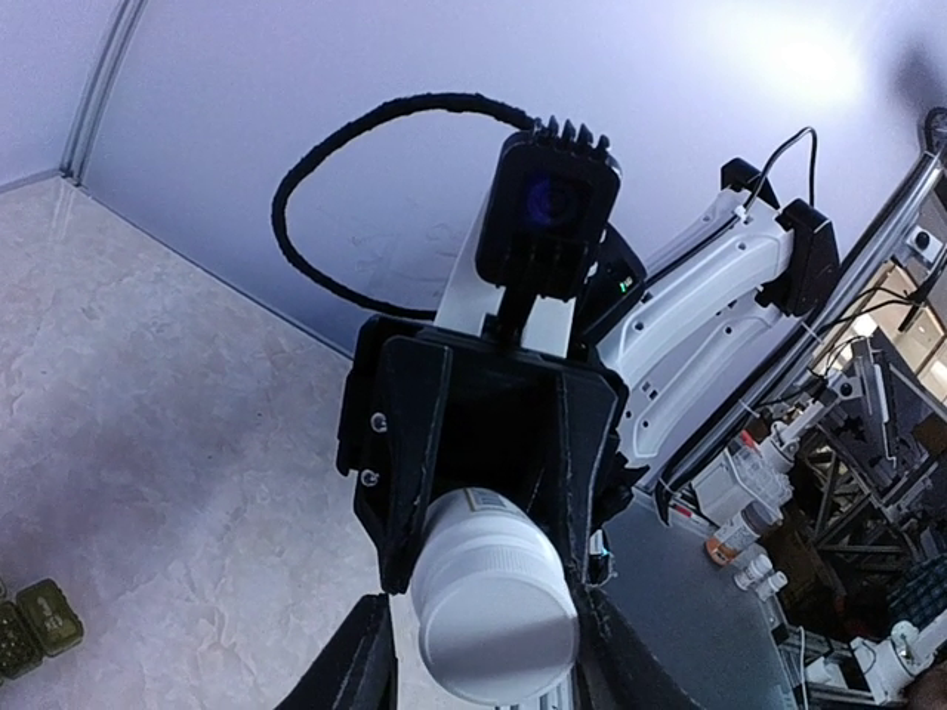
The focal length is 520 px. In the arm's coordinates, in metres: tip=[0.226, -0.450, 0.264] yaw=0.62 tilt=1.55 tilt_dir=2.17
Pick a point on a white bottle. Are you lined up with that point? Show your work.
White bottle: pixel (497, 639)
Where the gripper would land, going straight down: (481, 614)
Gap right in the picture: about -0.004 m
Gap up in the picture: about -0.012 m
Picture right, in the arm's axes = (cos(yaw), sin(yaw)) = (cos(0.62), sin(0.62)) = (0.814, 0.581)
Picture up, in the arm's axes = (-sin(yaw), cos(yaw)) = (-0.581, 0.814)
Move = gap right * picture right + gap up * picture up = -0.004 * (0.814, 0.581) + (-0.012) * (-0.581, 0.814) = (0.004, -0.012) m
New position = tip + move = (0.226, -0.450) + (0.004, -0.012) = (0.230, -0.462) m
Distance to move = sqrt(0.004^2 + (-0.012)^2) = 0.013 m
Lined up (within 0.02 m)? 0.013 < 0.02, so yes
